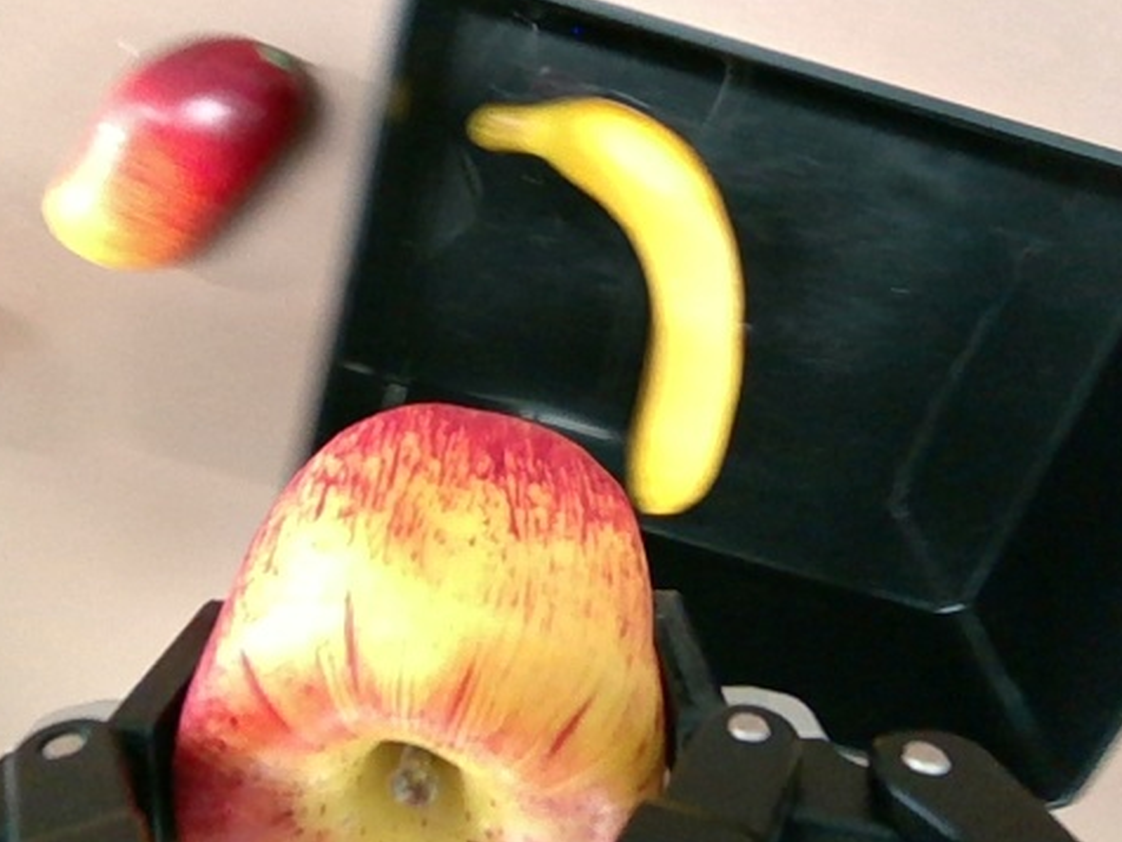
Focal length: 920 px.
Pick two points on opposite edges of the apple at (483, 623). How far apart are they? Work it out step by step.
Physical size ≈ 5.7 cm
Endpoints: (218, 623), (651, 623)
Size in pixels = 651 - 218 = 433 px
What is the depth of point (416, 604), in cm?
10.8
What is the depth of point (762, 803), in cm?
9.4
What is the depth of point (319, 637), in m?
0.11
